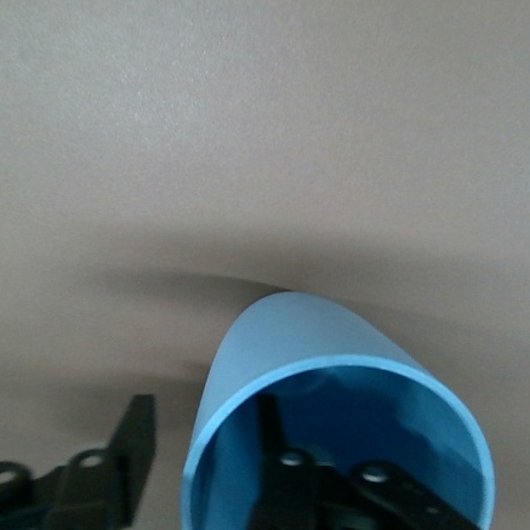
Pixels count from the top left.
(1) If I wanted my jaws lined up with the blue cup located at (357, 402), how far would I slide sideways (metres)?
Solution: 0.062 m to the right, approximately.
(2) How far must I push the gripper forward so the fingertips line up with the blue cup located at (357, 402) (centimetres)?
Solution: The blue cup located at (357, 402): 3.2 cm.
